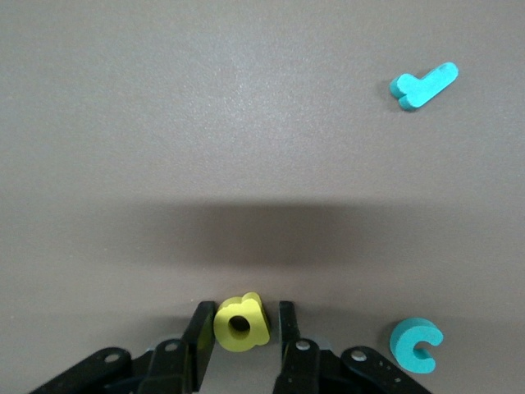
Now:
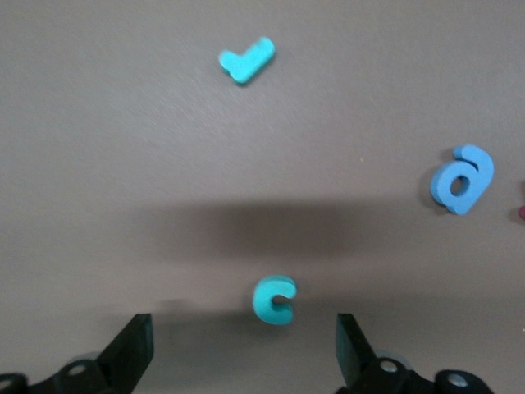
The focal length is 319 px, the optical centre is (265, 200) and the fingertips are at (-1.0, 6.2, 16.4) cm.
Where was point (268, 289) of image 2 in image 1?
[413, 335]
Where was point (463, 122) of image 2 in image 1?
out of view
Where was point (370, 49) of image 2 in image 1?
out of view
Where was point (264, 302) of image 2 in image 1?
[407, 348]
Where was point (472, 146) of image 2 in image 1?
out of view
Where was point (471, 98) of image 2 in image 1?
out of view
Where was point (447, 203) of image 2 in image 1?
out of view
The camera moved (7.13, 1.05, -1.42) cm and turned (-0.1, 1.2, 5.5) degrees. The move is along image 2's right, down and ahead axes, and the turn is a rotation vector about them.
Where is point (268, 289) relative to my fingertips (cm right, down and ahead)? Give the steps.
In image 1: (413, 335)
Lens distortion: small
Corrected for the turn = (413, 335) rotated by (0.1, -1.2, -5.5) degrees = (417, 319)
Parallax in x = 417 - 268 = 149 px
Pixels from centre = 417 - 265 = 152 px
Depth = (focal length * move right - pixels from centre * move ahead) / parallax = (319 * 7.13 - 152 * (-1.42)) / 149 = (2274.47 - (-215.84)) / 149 = 2490.31 / 149 = 16.7 cm
Right of the camera = (x - centre x) * depth / focal length = (268 - 265) * 16.7 / 319 = 0.2 cm
Down from the camera = (y - centre y) * depth / focal length = (289 - 200) * 16.7 / 319 = 4.7 cm
Offset = (right, down, depth) - fingertips = (0.2, 4.7, 16.7) - (-1.0, 6.2, 16.4) = (1.2, -1.5, 0.3) cm
Between the fingers? maybe
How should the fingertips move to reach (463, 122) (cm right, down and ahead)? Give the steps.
In image 1: out of view, so can't triangulate
Depth by eye ≈ 16.5 cm
Right of the camera ≈ 10.4 cm
Down from the camera ≈ -4.1 cm
Offset = (right, down, depth) - fingertips = (10.4, -4.1, 16.5) - (-1.0, 6.2, 16.4) = (11.4, -10.3, 0.1) cm
Between the fingers? no
